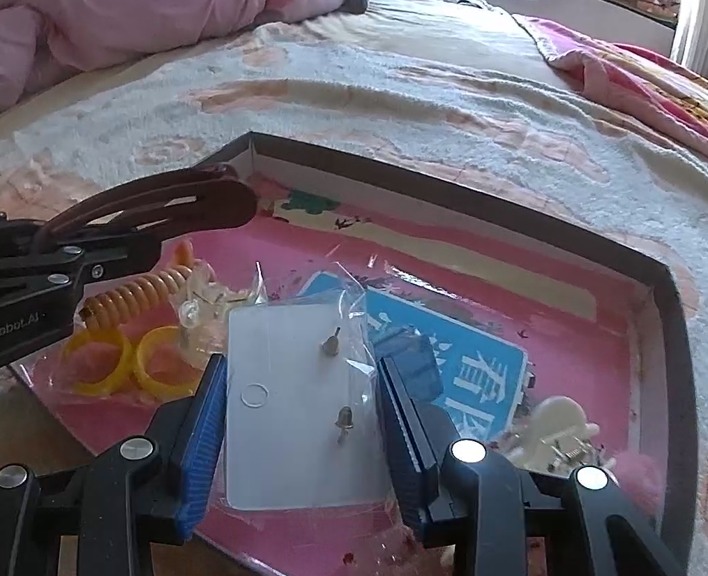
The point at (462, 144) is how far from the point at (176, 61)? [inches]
18.5 in.
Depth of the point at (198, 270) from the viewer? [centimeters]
17.5 cm.
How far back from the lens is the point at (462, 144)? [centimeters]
38.0 cm.
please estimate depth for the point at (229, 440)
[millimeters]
103 mm.
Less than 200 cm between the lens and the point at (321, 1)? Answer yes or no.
Yes.
